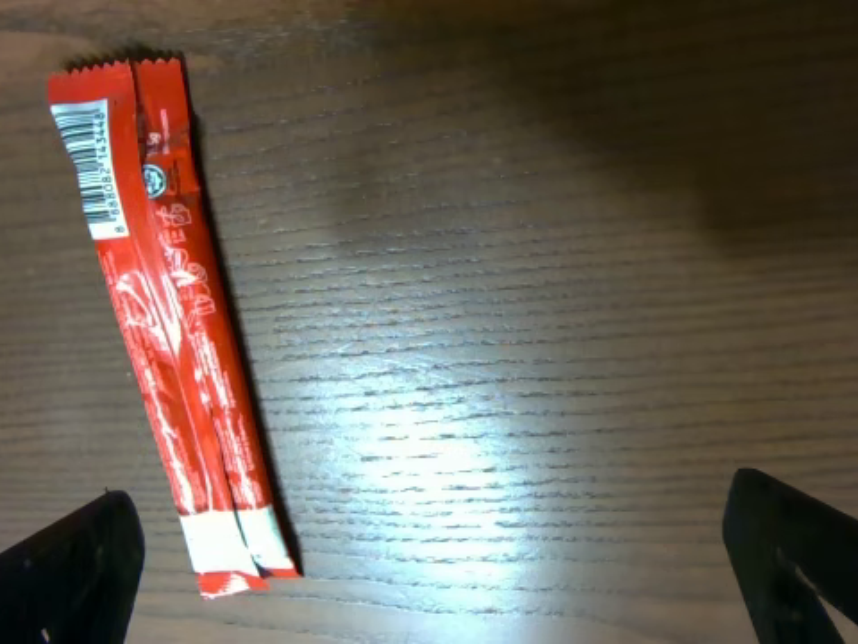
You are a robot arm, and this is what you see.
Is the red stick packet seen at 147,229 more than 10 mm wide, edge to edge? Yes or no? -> yes
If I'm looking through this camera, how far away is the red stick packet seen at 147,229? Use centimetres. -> ~14.1 cm
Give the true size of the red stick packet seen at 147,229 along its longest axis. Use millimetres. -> ~154 mm
